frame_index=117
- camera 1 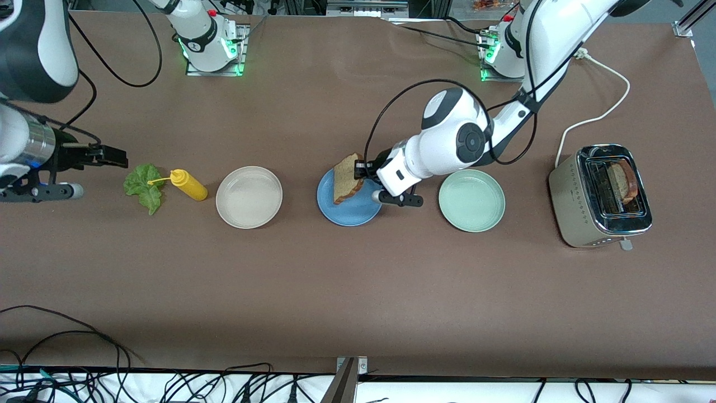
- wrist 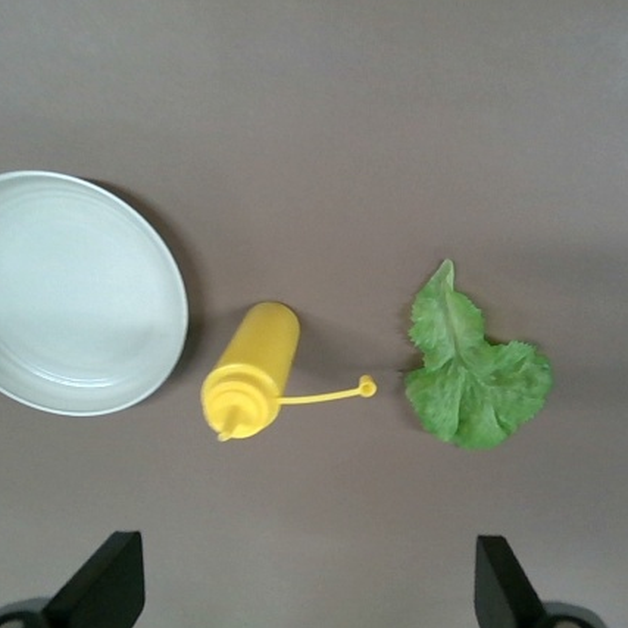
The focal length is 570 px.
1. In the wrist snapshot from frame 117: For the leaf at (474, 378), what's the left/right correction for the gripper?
right: 4.5 inches
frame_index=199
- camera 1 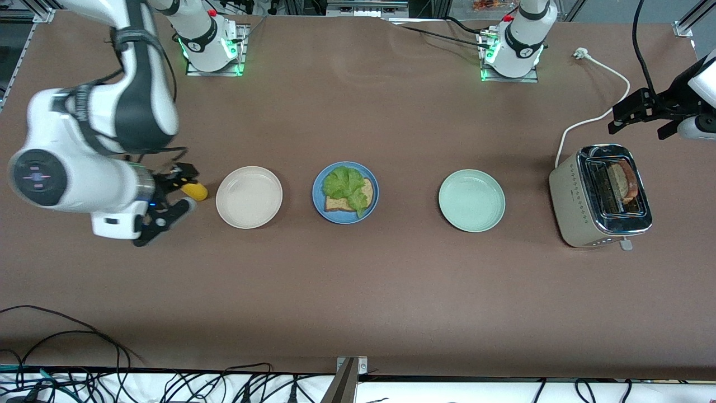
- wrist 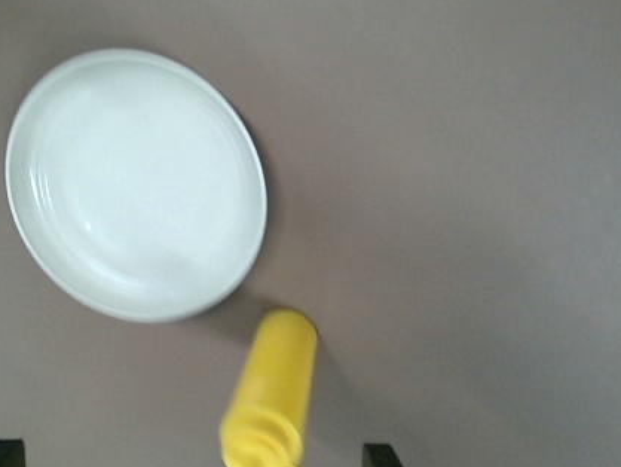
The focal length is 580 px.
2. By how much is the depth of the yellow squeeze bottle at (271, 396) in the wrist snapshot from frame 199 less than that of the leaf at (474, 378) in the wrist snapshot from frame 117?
5.1 inches
